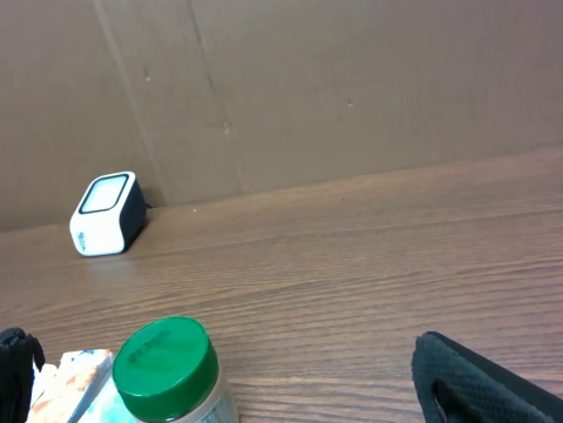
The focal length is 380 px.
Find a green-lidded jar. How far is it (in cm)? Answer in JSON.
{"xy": [169, 377], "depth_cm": 22.7}
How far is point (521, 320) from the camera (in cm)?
29.7
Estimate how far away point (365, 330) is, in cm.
32.9
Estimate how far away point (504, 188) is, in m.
0.467
